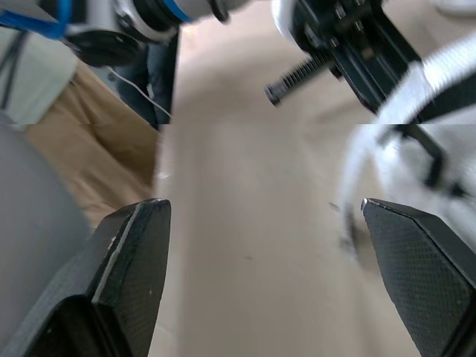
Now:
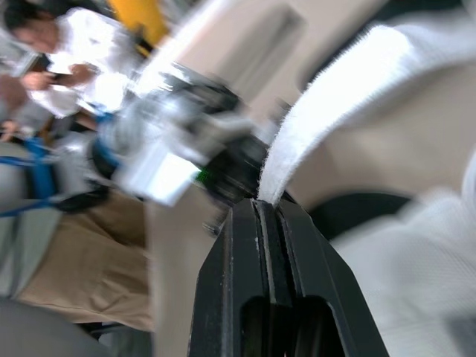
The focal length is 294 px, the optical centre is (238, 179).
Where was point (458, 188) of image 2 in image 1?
out of view
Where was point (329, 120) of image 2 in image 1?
moved
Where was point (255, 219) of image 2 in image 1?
on the gripper
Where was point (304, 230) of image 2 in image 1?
on the gripper
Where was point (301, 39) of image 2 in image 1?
out of view
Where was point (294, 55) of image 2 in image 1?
out of view
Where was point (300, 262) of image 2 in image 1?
on the gripper
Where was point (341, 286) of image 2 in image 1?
on the gripper
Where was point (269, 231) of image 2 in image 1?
on the gripper
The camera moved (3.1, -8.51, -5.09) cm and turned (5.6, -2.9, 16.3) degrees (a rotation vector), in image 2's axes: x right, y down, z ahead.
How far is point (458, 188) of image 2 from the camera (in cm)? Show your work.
In image 1: out of view, so can't triangulate
Depth ≈ 18.2 cm
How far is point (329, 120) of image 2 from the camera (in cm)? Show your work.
In image 1: it moved, so can't triangulate
Depth ≈ 7.6 cm
